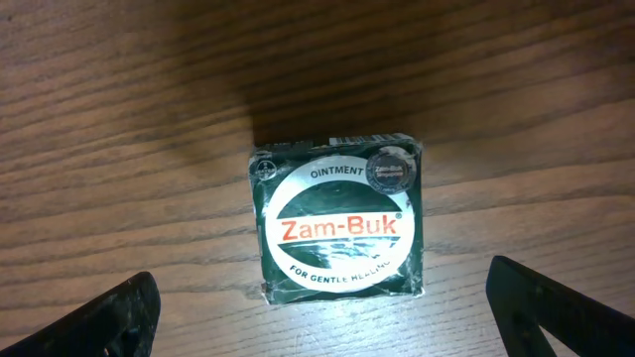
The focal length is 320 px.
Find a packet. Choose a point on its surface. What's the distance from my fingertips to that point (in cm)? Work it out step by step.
Where the fingertips would meet: at (313, 295), depth ≈ 9.5 cm
Packet: at (335, 189), depth ≈ 11.8 cm
Ahead = object depth - fingertip depth = 11.8 - 9.5 = 2.3 cm
Right of the fingertips ≈ 0.8 cm
Down from the fingertips ≈ -3.0 cm
Straight-line distance = sqrt(ahead^2 + right^2 + down^2) = sqrt(2.3^2 + 0.8^2 + (-3.0)^2) = 3.9 cm
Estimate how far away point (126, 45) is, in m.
0.132
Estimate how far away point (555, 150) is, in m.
0.134
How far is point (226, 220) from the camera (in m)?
0.147
